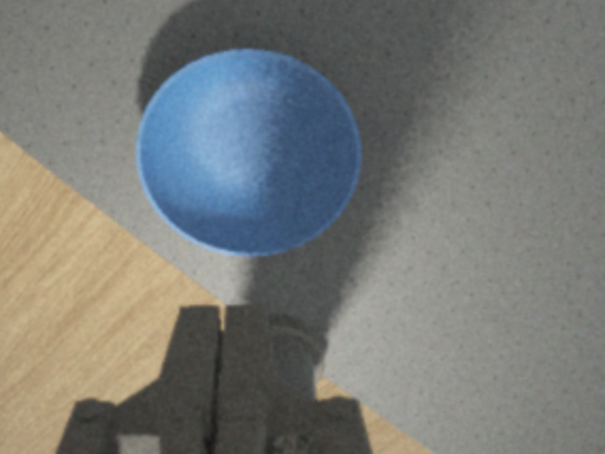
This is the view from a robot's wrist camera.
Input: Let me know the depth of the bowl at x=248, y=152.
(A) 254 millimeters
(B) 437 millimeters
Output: (B) 437 millimeters
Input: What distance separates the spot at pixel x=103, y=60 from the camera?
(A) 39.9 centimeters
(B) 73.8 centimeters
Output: (A) 39.9 centimeters
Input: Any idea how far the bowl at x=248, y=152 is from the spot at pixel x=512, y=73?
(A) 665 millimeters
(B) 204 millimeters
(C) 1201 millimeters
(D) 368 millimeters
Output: (B) 204 millimeters
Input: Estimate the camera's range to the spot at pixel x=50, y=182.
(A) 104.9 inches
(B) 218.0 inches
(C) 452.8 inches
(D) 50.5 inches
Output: (D) 50.5 inches
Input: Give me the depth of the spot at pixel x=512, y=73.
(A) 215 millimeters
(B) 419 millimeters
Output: (B) 419 millimeters
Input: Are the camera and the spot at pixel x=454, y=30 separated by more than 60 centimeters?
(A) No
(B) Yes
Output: (A) No
